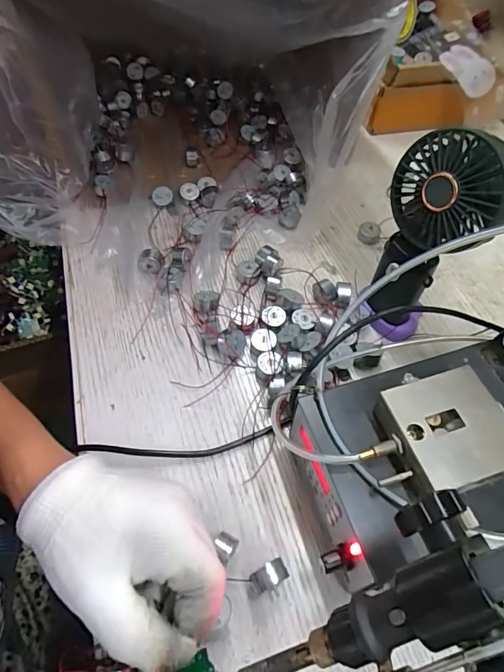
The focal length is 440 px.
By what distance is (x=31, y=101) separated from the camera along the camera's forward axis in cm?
36.3

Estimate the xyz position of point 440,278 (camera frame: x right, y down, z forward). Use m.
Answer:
(0.194, -0.061, 0.450)

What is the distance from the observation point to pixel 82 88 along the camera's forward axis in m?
0.407

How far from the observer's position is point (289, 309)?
0.411m

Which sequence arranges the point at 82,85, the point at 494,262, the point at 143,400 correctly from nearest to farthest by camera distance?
the point at 143,400, the point at 82,85, the point at 494,262

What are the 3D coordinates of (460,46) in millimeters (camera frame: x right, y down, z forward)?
(264, -368, 521)

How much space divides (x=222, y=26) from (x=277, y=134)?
0.630ft

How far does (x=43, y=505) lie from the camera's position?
0.243 m

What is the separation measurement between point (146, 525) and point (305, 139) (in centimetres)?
46.2

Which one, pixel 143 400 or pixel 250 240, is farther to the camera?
pixel 250 240

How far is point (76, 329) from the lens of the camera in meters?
0.402

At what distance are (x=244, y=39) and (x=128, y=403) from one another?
0.346 meters

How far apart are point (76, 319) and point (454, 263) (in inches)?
15.35

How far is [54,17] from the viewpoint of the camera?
0.344 metres

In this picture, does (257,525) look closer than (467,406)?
No

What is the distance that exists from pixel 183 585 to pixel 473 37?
26.05 inches

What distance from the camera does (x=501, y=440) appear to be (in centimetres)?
25.9

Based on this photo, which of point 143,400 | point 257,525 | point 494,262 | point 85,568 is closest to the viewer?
point 85,568

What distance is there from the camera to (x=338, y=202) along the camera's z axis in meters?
0.498

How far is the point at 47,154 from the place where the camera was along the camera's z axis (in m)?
0.411

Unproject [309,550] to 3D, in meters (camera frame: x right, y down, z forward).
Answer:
(0.039, 0.144, 0.315)

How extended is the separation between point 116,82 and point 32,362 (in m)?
0.386
